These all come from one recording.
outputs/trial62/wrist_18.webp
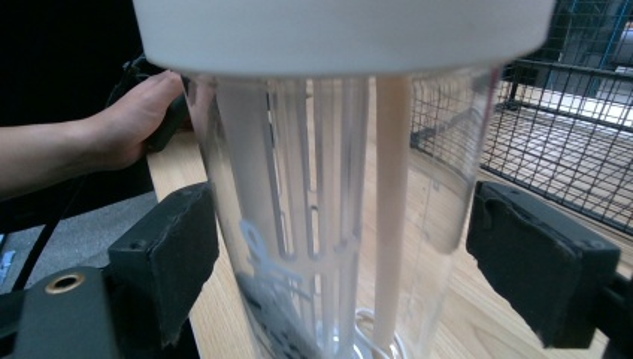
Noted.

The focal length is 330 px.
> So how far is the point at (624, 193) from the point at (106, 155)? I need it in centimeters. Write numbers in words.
Forty-seven centimetres
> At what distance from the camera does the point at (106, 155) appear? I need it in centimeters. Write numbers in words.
Thirty-two centimetres
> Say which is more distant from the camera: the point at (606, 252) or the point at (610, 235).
The point at (610, 235)
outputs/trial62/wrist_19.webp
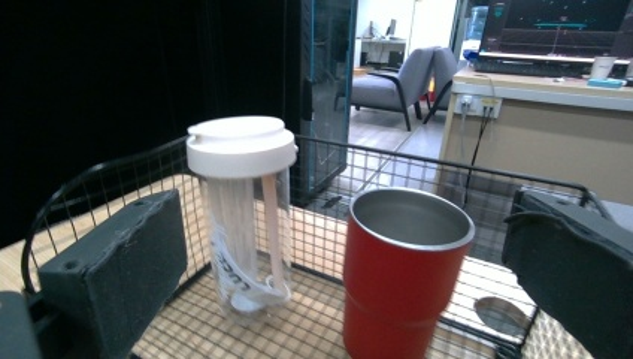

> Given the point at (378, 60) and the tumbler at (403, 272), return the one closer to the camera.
The tumbler at (403, 272)
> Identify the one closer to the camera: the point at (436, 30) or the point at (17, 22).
The point at (17, 22)
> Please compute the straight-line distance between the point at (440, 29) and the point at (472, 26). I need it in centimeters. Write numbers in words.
Forty-nine centimetres
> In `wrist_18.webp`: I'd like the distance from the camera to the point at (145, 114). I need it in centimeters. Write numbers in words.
Thirty-two centimetres
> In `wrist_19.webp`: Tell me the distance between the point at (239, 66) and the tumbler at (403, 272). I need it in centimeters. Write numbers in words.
One hundred thirty-five centimetres
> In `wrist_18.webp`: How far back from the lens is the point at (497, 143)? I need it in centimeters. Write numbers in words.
Thirty-six centimetres
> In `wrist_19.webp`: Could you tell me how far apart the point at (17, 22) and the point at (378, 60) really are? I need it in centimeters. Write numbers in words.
Four hundred forty-seven centimetres
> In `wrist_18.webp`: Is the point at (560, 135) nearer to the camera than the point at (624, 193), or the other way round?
The point at (624, 193)
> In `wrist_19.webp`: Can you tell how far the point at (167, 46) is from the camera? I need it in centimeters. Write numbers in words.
One hundred twenty-eight centimetres
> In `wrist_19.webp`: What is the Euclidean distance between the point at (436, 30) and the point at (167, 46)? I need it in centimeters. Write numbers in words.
Three hundred ninety centimetres
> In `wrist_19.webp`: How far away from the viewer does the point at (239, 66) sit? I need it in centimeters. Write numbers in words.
One hundred thirty-eight centimetres
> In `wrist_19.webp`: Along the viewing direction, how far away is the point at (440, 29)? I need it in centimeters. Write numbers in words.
Four hundred seventeen centimetres
